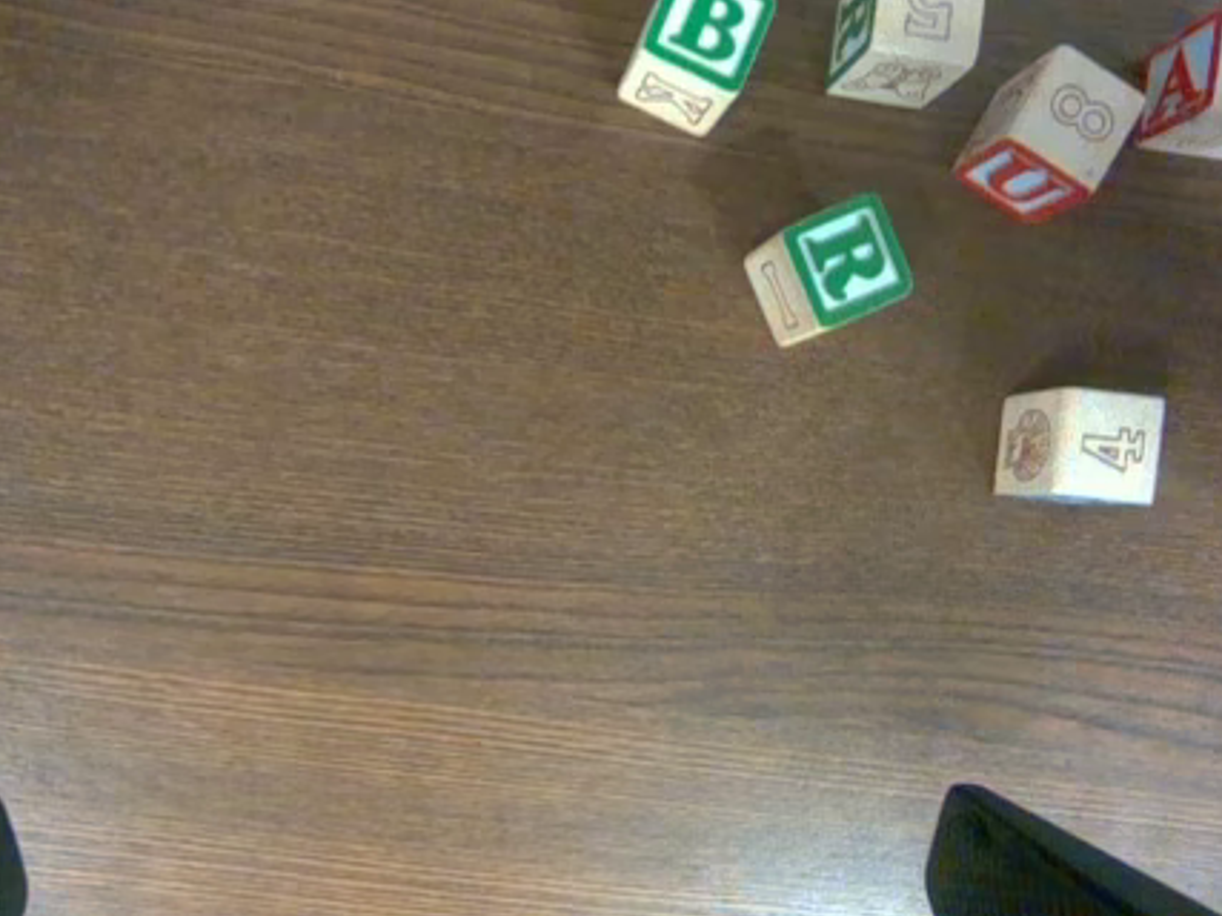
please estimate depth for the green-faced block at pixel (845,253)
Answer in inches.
approx. 9.9 in
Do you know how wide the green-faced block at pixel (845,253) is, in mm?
approx. 29 mm
